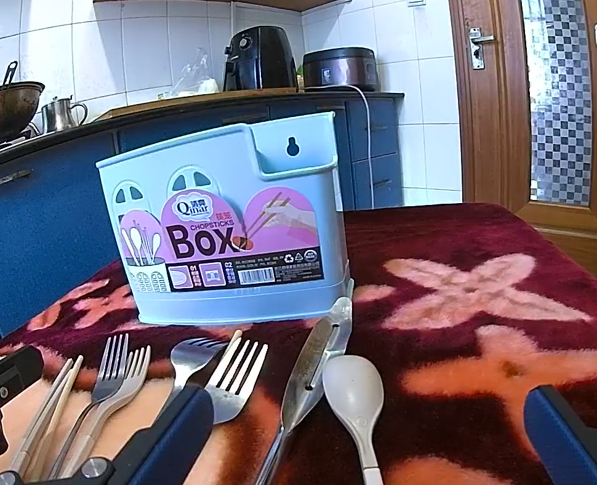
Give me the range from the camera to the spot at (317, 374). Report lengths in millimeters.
180 millimeters.
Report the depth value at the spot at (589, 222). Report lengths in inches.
45.3 inches.
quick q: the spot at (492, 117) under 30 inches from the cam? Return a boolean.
False
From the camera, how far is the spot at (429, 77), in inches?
56.9 inches.
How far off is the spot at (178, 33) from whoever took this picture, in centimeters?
128.8 centimeters.
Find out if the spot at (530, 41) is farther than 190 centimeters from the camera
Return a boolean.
False
